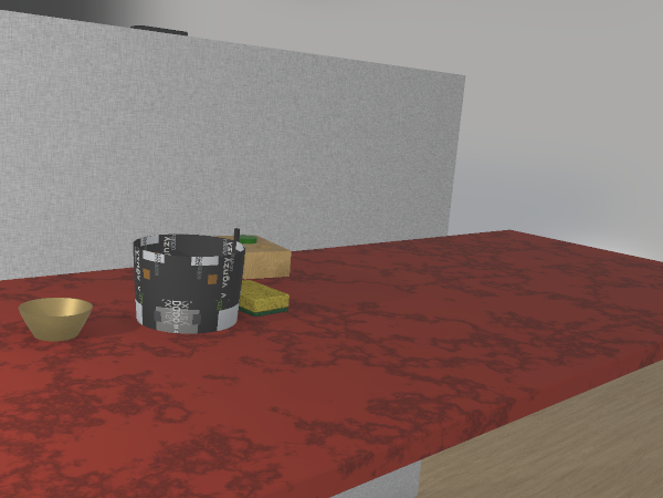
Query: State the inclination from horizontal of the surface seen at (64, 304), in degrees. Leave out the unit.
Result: 66
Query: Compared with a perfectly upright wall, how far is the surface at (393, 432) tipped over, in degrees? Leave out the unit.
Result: 90
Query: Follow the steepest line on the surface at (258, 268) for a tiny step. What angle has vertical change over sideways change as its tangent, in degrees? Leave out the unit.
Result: 90
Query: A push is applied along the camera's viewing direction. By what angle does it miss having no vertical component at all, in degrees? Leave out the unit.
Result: 11
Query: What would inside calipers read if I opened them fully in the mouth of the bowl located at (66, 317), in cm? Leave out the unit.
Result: 8.2
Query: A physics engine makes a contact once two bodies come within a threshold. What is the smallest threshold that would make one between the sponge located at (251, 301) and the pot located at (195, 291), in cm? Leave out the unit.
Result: 1.3
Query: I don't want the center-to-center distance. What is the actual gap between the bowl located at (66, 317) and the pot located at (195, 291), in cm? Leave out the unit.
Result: 6.4
